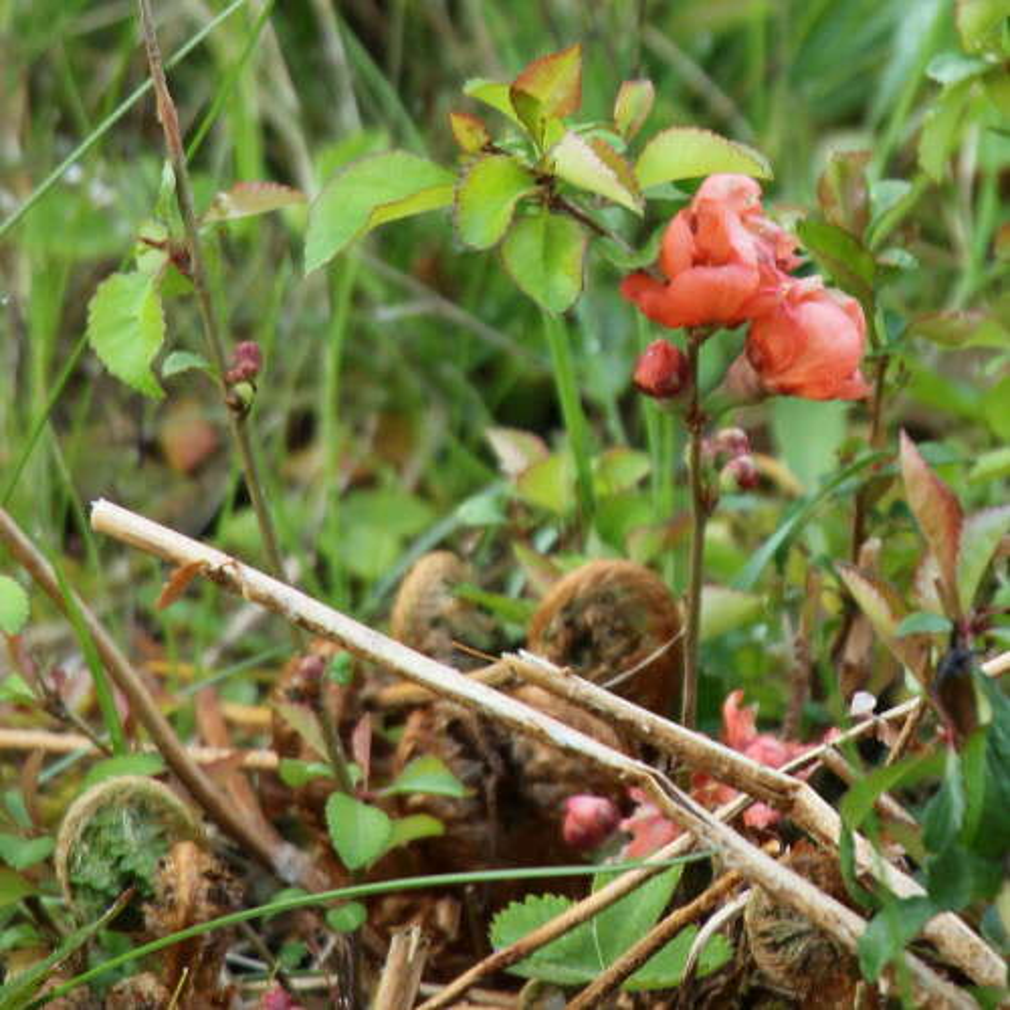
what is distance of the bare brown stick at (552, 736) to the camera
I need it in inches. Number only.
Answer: 18.0
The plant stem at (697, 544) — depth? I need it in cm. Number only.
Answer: 47.0
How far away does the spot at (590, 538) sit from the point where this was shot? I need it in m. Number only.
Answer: 0.611
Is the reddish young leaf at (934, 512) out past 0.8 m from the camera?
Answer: no
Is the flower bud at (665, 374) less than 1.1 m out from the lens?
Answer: yes
